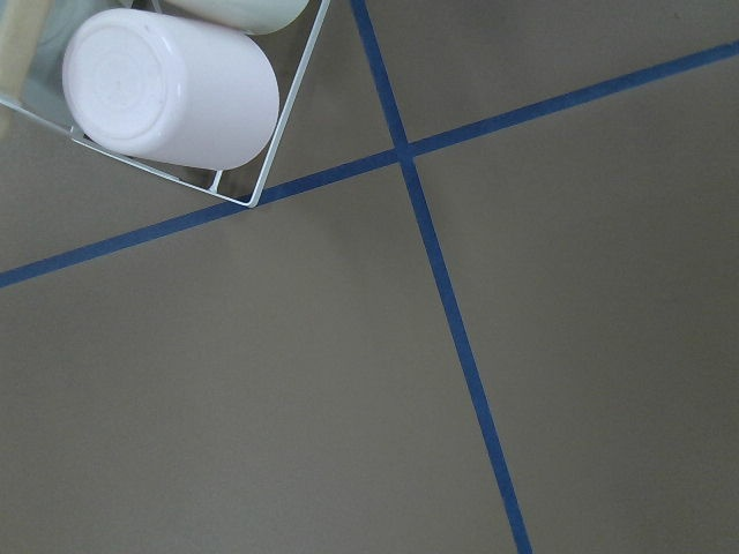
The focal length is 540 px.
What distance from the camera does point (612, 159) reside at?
36.8 centimetres

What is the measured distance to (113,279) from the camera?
379 millimetres

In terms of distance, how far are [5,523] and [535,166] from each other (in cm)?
45.7

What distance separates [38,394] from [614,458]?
0.41 meters

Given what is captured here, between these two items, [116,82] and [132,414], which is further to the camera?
[132,414]

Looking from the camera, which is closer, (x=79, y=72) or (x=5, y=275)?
(x=79, y=72)

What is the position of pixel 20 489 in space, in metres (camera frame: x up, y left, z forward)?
(-0.152, 0.253, 0.386)

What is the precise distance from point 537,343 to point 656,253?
10.2 centimetres

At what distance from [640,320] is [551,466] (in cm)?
11.9

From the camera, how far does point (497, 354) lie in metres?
0.37

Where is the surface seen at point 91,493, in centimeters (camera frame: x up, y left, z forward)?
(-15.3, 20.0, 38.5)

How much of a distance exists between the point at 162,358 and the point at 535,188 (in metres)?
0.29

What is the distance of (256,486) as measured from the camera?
1.252 feet

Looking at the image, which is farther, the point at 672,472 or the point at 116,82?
the point at 672,472

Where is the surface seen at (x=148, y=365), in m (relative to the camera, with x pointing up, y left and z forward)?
(-0.060, 0.157, 0.380)

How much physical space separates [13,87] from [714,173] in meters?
0.41

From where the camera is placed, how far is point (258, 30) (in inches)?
11.30

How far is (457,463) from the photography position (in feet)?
1.24

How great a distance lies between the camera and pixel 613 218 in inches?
14.53

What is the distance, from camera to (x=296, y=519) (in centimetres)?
38.2

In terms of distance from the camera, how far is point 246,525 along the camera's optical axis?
0.38 metres
